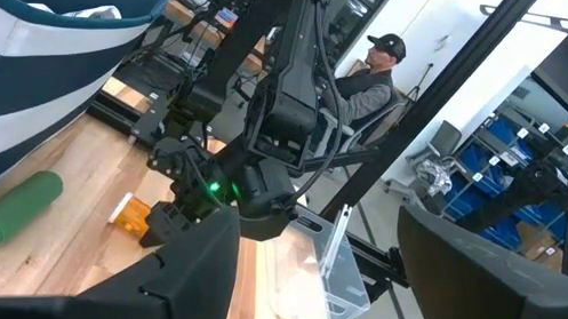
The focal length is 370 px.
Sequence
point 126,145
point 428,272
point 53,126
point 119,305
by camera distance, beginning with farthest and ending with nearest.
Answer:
1. point 126,145
2. point 53,126
3. point 428,272
4. point 119,305

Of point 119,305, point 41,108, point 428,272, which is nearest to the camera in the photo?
point 119,305

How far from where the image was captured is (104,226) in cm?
48.6

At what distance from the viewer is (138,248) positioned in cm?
49.3

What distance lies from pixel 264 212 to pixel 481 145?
15.826 feet

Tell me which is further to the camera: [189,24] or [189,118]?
[189,24]

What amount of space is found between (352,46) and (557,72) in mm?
2508

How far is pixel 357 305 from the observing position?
54.6 centimetres

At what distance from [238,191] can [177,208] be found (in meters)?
0.075

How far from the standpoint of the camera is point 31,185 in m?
0.428

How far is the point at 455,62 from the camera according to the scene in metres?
0.631

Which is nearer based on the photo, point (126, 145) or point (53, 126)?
point (53, 126)

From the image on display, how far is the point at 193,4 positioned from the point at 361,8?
3.099 metres

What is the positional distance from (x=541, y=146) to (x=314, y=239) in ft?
16.273

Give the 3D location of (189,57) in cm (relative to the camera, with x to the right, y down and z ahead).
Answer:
(-81.5, -87.6, 319.1)

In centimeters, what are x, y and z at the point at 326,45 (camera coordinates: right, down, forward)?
(5.4, -14.5, 46.7)

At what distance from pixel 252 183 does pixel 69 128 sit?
0.382m

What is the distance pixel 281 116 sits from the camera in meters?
0.402

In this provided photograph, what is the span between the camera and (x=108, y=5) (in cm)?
57.8

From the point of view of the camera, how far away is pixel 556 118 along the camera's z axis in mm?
4500

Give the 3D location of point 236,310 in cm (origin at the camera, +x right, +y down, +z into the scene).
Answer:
(-6.6, 20.8, 51.0)

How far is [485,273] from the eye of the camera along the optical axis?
0.219ft
